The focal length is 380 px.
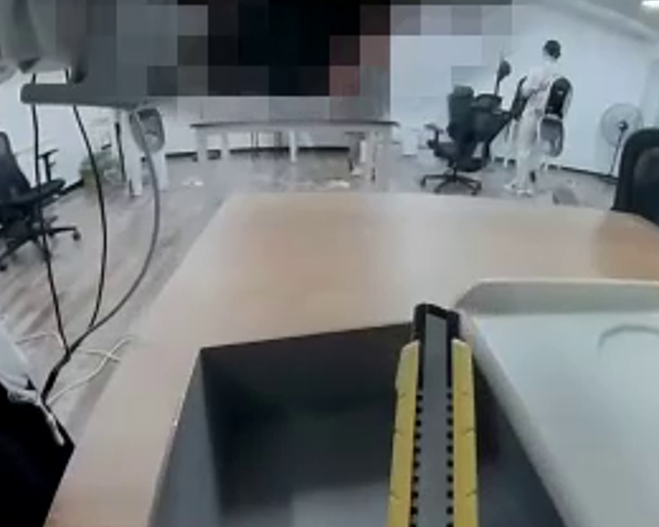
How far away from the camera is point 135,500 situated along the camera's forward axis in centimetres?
15.9

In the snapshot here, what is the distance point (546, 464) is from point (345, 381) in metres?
0.109

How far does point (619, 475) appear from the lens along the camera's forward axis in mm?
78

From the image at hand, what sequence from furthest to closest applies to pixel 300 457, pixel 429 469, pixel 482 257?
pixel 482 257 > pixel 300 457 > pixel 429 469

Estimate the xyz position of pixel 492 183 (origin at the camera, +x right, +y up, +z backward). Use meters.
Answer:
(1.710, 0.928, -3.947)

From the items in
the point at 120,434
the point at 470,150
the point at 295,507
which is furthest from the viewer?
the point at 470,150

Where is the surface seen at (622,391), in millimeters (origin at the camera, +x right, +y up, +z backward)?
(109, -45, -110)

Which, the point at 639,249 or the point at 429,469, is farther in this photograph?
the point at 639,249

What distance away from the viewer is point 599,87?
14.892 ft

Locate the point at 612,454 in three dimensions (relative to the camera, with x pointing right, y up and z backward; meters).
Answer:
(0.085, -0.056, -0.085)

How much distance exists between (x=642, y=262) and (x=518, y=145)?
394.5 centimetres

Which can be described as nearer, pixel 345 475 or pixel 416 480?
pixel 416 480

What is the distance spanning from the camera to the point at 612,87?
177.48 inches

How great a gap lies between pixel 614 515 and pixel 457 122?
3977mm

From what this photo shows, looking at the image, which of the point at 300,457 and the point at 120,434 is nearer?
the point at 300,457

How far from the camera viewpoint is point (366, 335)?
0.172 metres

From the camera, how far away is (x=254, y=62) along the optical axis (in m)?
0.168

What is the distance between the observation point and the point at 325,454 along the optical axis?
169 mm

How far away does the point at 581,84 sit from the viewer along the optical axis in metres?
4.561

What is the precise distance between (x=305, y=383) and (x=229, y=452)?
0.167 feet

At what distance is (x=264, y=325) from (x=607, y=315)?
0.230m

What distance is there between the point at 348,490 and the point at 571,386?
0.107 meters

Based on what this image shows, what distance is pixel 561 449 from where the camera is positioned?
9.0 centimetres
